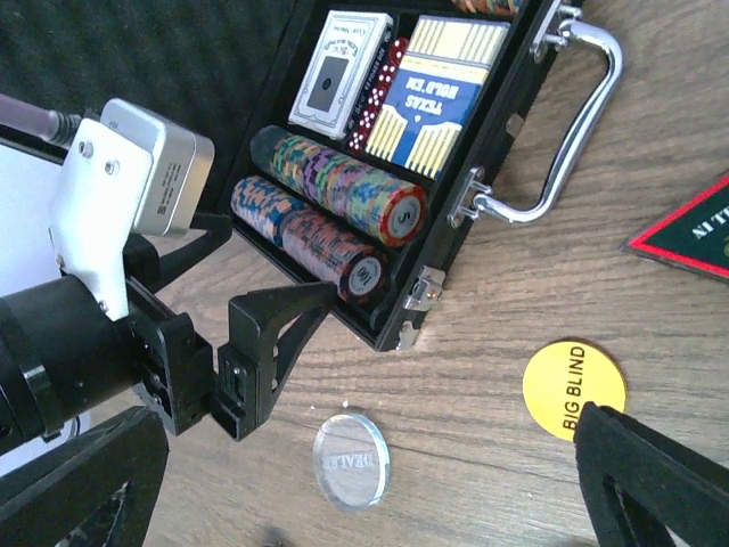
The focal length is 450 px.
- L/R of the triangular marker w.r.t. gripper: right
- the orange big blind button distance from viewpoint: 214 millimetres
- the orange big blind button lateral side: right
